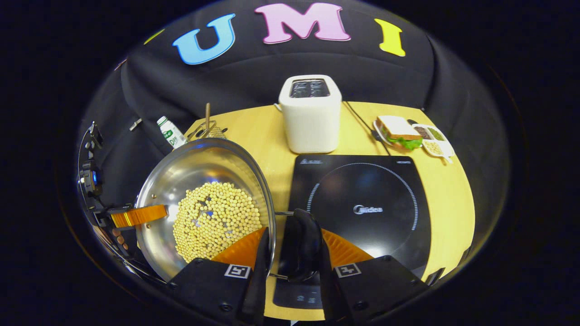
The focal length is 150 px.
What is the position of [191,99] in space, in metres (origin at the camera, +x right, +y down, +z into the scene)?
(-0.529, -0.411, 0.576)

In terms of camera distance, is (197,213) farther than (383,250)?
Yes

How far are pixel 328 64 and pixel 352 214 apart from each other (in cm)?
62.7

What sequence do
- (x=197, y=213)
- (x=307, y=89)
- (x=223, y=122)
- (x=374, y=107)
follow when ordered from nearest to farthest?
(x=197, y=213), (x=307, y=89), (x=374, y=107), (x=223, y=122)

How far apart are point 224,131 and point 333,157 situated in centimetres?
44.1

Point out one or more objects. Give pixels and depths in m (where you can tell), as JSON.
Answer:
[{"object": "white toaster", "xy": [310, 113], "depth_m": 0.265}, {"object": "sandwich plate", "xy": [399, 131], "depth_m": 0.307}, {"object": "black induction cooktop", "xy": [362, 198], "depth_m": 0.226}, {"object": "pot", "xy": [199, 163], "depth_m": 0.216}, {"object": "small dish", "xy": [432, 140]}]

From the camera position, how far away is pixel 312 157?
0.314 meters

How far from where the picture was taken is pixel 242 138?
47.6 cm

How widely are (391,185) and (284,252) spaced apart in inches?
9.05

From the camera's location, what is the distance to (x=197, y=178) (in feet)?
0.747

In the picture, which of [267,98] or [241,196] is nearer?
[241,196]

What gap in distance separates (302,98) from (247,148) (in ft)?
0.832

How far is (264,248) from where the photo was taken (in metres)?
0.099

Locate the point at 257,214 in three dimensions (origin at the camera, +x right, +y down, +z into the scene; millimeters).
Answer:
(-46, 76, 191)

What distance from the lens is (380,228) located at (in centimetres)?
18.2

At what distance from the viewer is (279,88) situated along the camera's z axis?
612 mm

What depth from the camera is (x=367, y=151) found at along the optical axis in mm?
350

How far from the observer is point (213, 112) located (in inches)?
27.06
